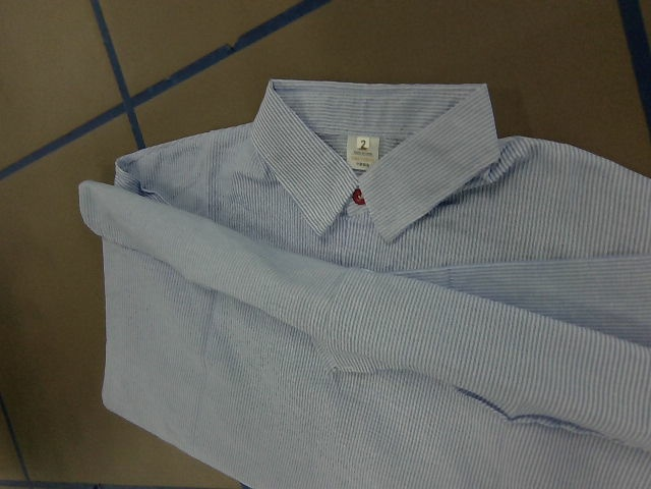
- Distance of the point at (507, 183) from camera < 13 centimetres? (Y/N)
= N.
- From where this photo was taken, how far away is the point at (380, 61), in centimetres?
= 33.1
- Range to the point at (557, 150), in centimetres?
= 29.1
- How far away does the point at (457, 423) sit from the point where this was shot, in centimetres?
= 34.2
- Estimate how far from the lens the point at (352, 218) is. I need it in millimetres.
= 355
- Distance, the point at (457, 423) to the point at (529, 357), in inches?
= 3.4
